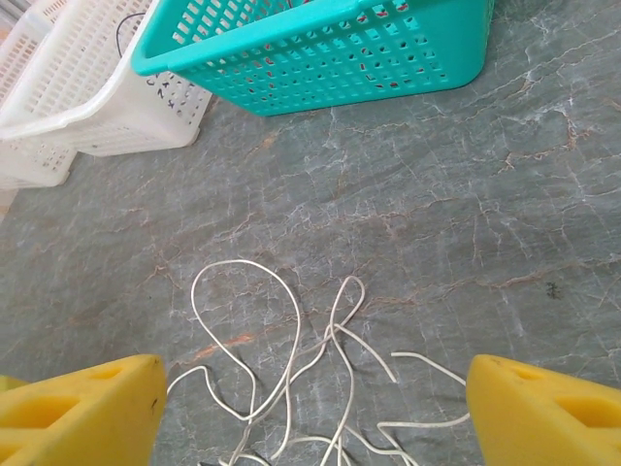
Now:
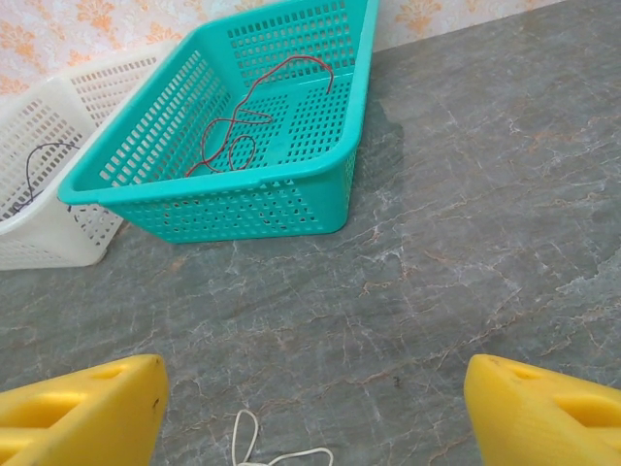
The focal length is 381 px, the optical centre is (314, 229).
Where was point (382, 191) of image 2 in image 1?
[542, 17]
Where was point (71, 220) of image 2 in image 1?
[156, 97]
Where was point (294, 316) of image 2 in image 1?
[407, 198]
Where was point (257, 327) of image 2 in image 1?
[361, 212]
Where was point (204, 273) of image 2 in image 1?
[298, 149]
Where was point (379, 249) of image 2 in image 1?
[533, 106]
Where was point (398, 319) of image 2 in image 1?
[558, 205]
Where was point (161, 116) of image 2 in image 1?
out of view
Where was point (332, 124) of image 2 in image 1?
out of view
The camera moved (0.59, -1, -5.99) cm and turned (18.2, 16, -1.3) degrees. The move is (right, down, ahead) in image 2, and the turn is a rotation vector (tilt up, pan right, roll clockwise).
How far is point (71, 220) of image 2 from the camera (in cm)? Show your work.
In image 1: (156, 97)
Lens distortion: small
Corrected for the turn = (156, 97) rotated by (-18.2, -16, 1.3) degrees = (29, 208)
Disparity in x = 29 - 71 = -42 px
Pixels from centre = 29 - 314 = -285 px
Depth = (focal length · move right - pixels from centre · move ahead) / disparity = (381 · 0.59 - (-285) · (-5.99)) / (-42) = (224.79 - 1707.15) / (-42) = -1482.36 / (-42) = 35.3 cm
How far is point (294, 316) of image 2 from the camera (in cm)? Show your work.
In image 1: (407, 198)
Lens distortion: small
Corrected for the turn = (407, 198) rotated by (-18.2, -16, 1.3) degrees = (298, 322)
Disparity in y = 322 - 316 = 6 px, too small to triangulate
Estimated depth ≈ 29.4 cm
